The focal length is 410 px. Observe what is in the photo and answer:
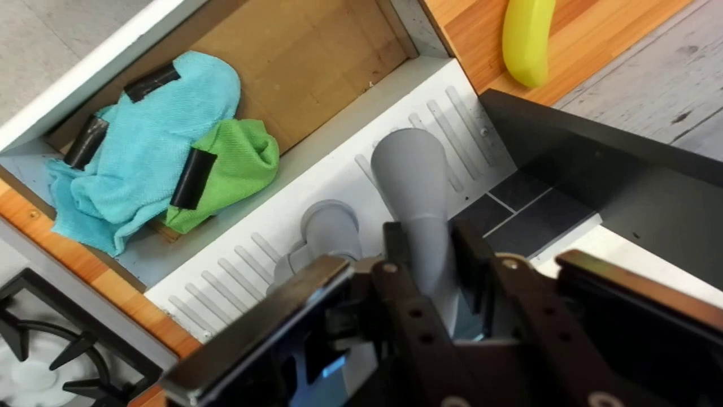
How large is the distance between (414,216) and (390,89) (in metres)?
0.23

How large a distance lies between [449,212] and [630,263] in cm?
13.9

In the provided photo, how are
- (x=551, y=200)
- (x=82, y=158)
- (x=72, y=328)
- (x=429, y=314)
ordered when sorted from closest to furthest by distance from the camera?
(x=429, y=314) < (x=551, y=200) < (x=72, y=328) < (x=82, y=158)

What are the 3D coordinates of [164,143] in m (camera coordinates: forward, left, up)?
(0.328, 0.156, 0.048)

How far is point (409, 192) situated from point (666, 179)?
0.382 feet

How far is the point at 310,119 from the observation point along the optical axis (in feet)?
1.39

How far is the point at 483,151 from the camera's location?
1.156 ft

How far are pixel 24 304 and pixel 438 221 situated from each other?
0.33 meters

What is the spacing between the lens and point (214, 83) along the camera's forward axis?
362 mm

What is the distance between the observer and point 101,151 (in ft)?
1.19

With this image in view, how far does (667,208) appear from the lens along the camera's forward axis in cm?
20.0

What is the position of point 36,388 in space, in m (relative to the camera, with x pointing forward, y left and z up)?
(0.338, 0.264, -0.150)

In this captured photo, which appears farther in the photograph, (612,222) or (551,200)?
(551,200)

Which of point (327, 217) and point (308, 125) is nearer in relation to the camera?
point (327, 217)

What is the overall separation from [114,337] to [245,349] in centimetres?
32.1

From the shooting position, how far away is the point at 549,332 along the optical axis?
0.09 metres

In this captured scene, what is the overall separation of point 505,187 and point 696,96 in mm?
138

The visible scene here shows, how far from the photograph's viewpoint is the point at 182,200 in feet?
1.09

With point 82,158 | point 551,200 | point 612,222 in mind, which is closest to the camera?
point 612,222

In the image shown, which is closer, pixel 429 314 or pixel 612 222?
pixel 429 314

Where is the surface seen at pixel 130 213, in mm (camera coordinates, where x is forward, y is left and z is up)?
(335, 187, -8)

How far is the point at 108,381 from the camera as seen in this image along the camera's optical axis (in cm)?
34.7

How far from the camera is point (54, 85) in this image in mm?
299
